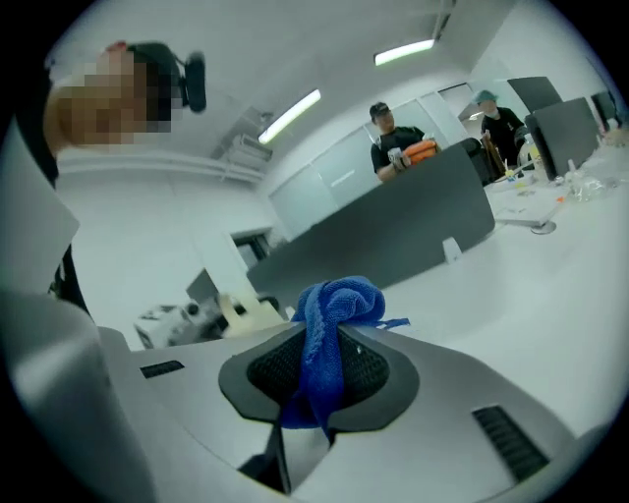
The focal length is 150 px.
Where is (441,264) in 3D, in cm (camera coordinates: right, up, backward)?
(32.1, -3.6, -33.6)

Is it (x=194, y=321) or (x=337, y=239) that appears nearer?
(x=194, y=321)

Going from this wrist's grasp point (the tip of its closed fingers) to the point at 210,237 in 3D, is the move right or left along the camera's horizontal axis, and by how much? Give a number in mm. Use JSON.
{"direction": "left", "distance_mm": 1519}

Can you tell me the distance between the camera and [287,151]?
2.501 metres

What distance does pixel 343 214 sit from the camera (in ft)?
1.245

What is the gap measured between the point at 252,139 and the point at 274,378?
9.890ft

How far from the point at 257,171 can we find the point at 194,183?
1.178 metres

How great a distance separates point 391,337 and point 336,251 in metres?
0.338

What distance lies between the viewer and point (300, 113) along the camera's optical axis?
2133 mm

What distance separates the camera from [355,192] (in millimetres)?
2366

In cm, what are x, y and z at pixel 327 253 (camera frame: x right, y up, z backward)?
(1.7, -0.7, -42.4)

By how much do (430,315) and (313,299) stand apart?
26.5cm

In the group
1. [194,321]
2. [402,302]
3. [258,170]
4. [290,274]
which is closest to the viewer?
[194,321]

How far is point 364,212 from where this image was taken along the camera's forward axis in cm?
36.2

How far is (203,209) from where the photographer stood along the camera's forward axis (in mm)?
1812

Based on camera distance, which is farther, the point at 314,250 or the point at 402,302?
the point at 314,250

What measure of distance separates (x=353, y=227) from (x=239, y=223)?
2.484 m

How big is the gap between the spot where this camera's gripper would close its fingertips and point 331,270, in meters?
0.333

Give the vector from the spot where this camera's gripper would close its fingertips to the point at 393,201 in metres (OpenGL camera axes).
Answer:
(0.180, 0.173, -0.224)

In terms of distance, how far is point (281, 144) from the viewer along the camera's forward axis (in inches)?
97.92

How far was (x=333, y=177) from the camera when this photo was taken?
7.888 feet

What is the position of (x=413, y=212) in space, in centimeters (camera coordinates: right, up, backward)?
(22.1, 9.4, -32.2)

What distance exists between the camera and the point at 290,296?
50.4 centimetres

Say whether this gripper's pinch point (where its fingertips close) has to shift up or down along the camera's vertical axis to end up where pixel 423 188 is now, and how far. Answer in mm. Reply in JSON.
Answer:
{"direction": "up", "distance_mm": 202}

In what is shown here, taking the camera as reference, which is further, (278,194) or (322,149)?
(278,194)

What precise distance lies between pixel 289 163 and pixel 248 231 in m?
1.491

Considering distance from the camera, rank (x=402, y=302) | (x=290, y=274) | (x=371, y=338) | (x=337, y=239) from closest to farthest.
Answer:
1. (x=371, y=338)
2. (x=402, y=302)
3. (x=337, y=239)
4. (x=290, y=274)
